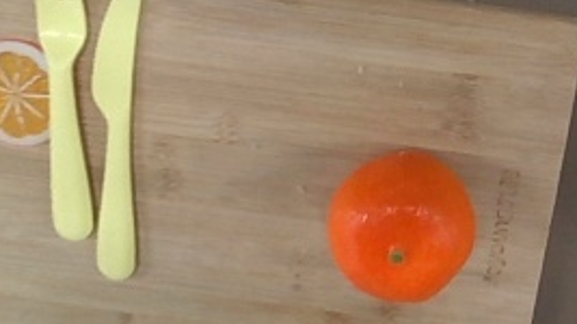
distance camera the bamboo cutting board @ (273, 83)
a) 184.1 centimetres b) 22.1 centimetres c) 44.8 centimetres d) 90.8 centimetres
c

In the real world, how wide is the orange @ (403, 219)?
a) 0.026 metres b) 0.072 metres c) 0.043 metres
b

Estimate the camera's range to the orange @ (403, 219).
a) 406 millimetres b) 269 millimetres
a

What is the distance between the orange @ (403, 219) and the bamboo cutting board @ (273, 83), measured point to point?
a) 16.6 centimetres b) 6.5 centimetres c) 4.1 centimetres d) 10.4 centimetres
d

